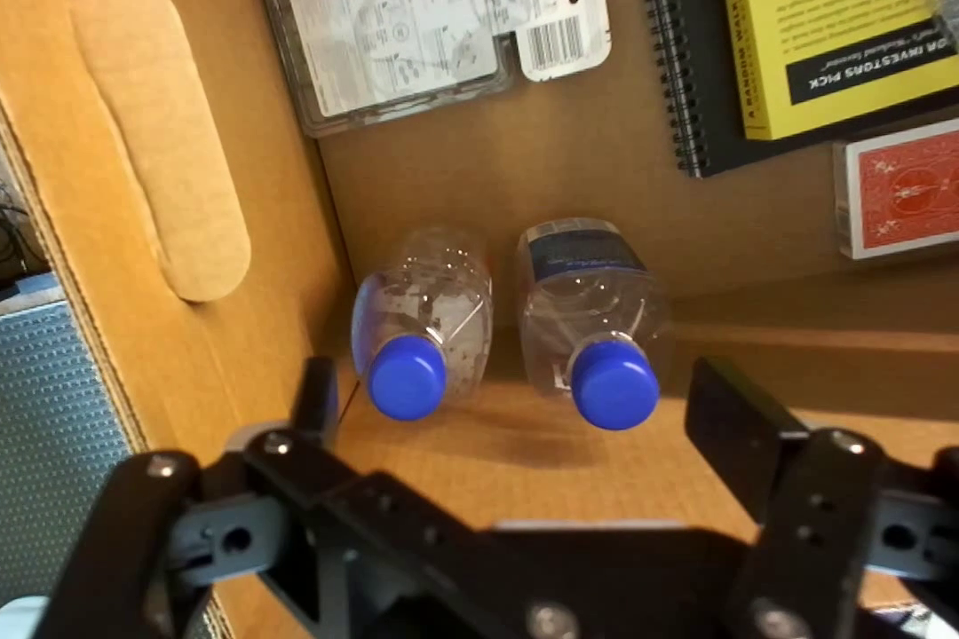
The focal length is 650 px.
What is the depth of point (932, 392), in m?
0.265
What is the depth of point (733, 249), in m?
0.385
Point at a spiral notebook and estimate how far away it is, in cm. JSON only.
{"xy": [717, 149], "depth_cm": 36.1}
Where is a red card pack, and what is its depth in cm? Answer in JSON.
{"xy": [899, 167], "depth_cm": 34.5}
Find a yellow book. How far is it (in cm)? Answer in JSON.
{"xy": [839, 59], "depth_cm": 31.3}
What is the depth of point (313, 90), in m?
0.366
